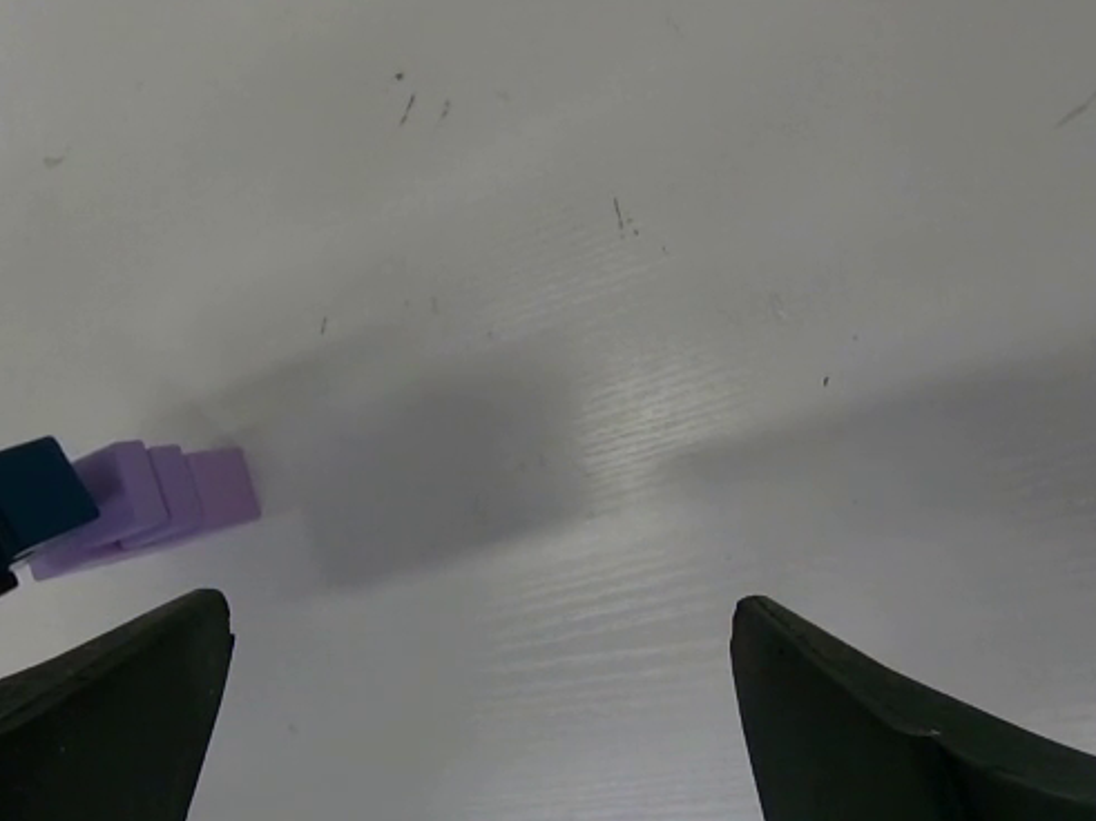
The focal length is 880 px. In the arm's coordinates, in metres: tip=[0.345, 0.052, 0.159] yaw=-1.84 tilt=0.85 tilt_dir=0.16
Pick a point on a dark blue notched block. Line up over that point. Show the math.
Dark blue notched block: at (27, 489)
Going straight down, the gripper lands at: (686, 512)
Offset right in the picture: about -0.173 m
Offset up in the picture: about 0.008 m
Picture right, in the arm's axes = (cos(yaw), sin(yaw)) = (cos(-1.84), sin(-1.84)) = (-0.266, -0.964)
Picture up, in the arm's axes = (-sin(yaw), cos(yaw)) = (0.964, -0.266)
Move = offset right * picture right + offset up * picture up = -0.173 * (-0.266, -0.964) + 0.008 * (0.964, -0.266) = (0.054, 0.165) m
Target = tip + move = (0.345, 0.052) + (0.054, 0.165) = (0.399, 0.217) m
Length of the move = sqrt(0.054^2 + 0.165^2) = 0.174 m
Lined up already (within 0.02 m)? 0.174 >= 0.02, so no
